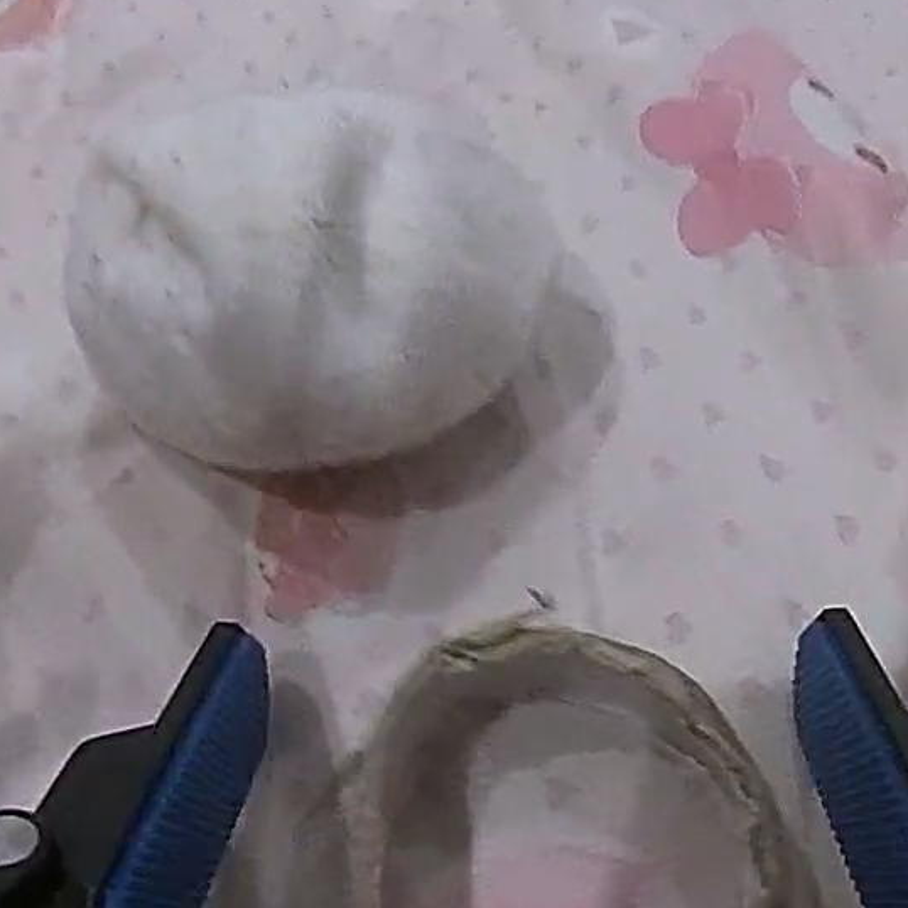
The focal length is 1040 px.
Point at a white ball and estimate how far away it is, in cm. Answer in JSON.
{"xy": [301, 277], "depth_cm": 11.2}
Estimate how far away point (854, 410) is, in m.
0.144
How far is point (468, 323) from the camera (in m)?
0.127
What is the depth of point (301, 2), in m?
0.225
